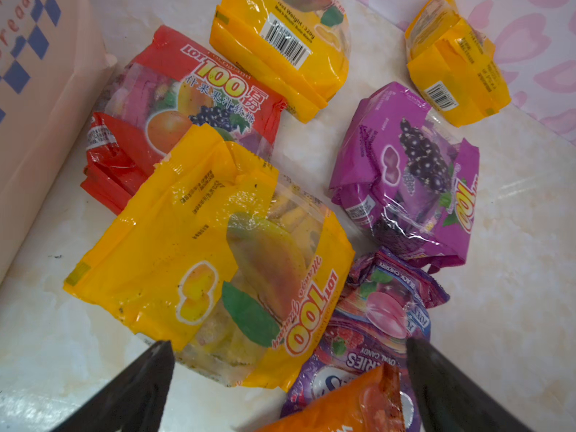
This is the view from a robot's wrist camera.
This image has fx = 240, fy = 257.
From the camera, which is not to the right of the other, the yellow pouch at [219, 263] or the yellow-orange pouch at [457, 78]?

the yellow pouch

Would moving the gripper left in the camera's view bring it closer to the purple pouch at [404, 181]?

no

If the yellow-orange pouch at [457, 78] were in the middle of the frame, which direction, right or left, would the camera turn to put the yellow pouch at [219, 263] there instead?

left

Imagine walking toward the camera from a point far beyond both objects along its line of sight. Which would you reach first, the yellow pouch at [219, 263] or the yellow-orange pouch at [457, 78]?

the yellow-orange pouch

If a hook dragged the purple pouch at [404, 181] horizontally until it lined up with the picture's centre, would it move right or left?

left

